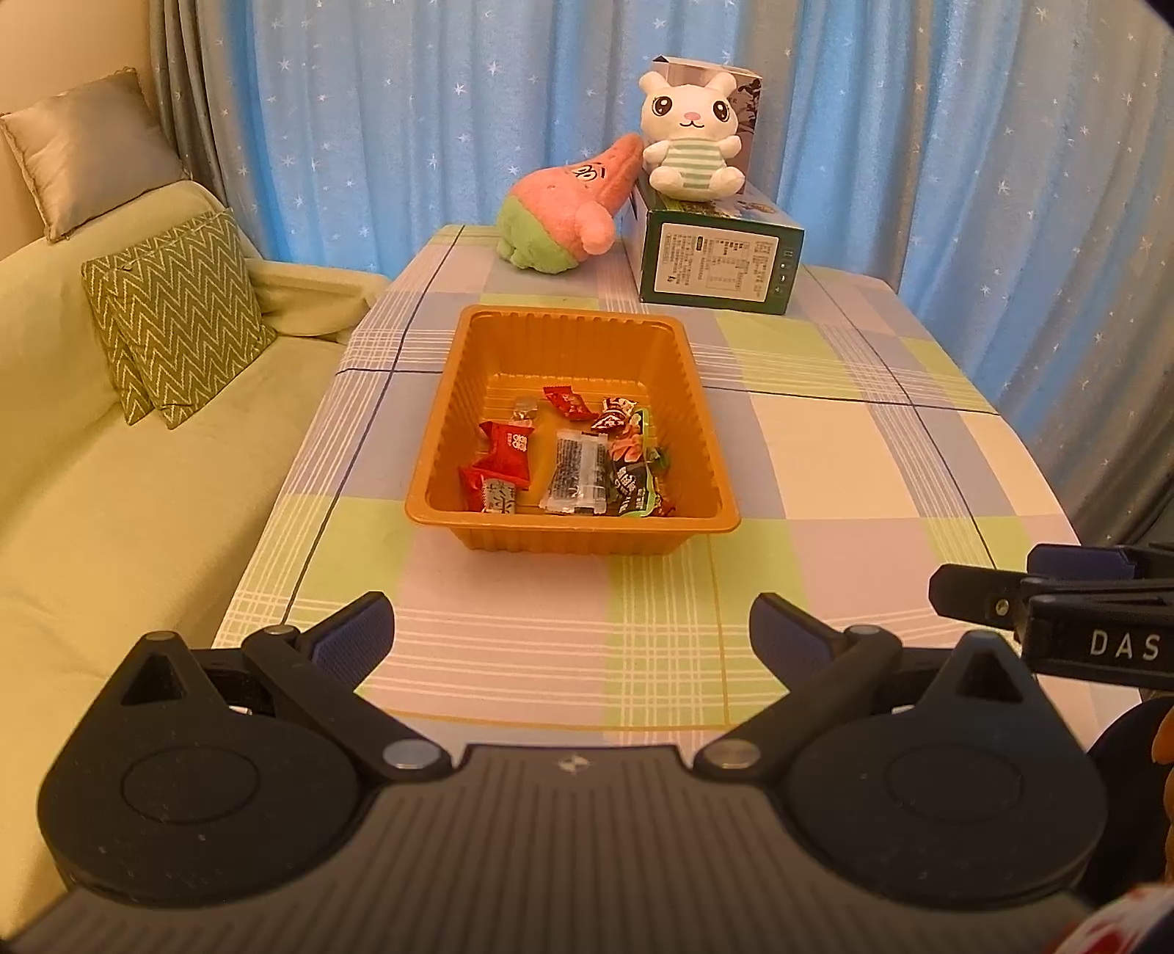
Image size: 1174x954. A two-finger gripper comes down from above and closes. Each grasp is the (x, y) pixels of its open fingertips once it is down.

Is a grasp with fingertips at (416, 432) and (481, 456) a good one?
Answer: No

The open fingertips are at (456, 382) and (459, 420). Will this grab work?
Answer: No

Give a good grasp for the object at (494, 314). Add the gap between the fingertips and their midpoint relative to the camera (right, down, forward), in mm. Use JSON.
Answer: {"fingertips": [[428, 400], [489, 401]], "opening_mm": 53, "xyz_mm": [-97, -54, 458]}

